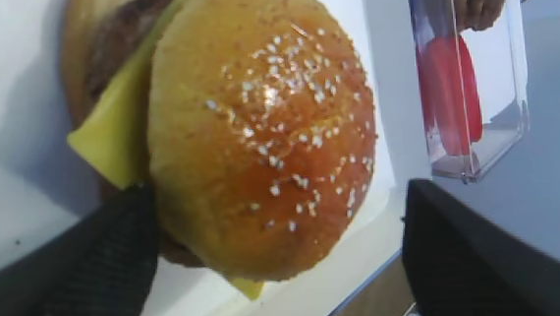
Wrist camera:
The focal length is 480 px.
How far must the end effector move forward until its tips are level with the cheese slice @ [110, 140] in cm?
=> 0.7 centimeters.
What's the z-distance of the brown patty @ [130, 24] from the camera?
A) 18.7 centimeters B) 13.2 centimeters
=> B)
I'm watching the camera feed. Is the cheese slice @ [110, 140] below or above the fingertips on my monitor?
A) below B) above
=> B)
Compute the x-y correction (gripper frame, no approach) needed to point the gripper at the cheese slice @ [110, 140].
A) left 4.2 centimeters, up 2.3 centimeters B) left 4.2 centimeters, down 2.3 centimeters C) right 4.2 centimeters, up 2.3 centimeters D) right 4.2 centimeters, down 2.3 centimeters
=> A)
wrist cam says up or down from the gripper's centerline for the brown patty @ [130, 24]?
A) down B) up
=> B)
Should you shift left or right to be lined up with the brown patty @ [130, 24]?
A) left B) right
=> A)
